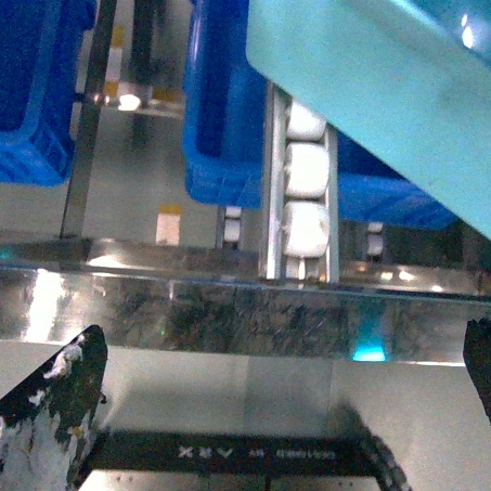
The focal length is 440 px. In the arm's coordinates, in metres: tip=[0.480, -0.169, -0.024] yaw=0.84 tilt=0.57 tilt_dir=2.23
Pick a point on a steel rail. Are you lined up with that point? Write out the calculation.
Steel rail: at (221, 301)
Going straight down, the gripper lands at: (241, 290)
Gap right in the image ≈ -0.010 m
Gap up in the image ≈ -0.005 m
Image right, in the arm's axes = (cos(yaw), sin(yaw)) = (cos(0.84), sin(0.84)) = (0.667, 0.745)
Image up, in the arm's axes = (-sin(yaw), cos(yaw)) = (-0.745, 0.667)
Move = gap right * image right + gap up * image up = -0.010 * (0.667, 0.745) + (-0.005) * (-0.745, 0.667) = (-0.003, -0.011) m
New position = tip + move = (0.480, -0.169) + (-0.003, -0.011) = (0.477, -0.180) m
Distance to move = sqrt((-0.003)^2 + (-0.011)^2) = 0.011 m
Lined up (within 0.02 m)? 0.011 < 0.02, so yes
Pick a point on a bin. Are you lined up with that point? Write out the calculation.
Bin: at (438, 78)
Going straight down, the gripper lands at: (241, 290)
Gap right in the image ≈ 0.075 m
Gap up in the image ≈ 0.087 m
Image right, in the arm's axes = (cos(yaw), sin(yaw)) = (cos(0.84), sin(0.84)) = (0.667, 0.745)
Image up, in the arm's axes = (-sin(yaw), cos(yaw)) = (-0.745, 0.667)
Move = gap right * image right + gap up * image up = 0.075 * (0.667, 0.745) + 0.087 * (-0.745, 0.667) = (-0.015, 0.114) m
New position = tip + move = (0.480, -0.169) + (-0.015, 0.114) = (0.465, -0.055) m
Distance to move = sqrt((-0.015)^2 + 0.114^2) = 0.115 m
Lined up (within 0.02 m)? 0.115 >= 0.02, so no
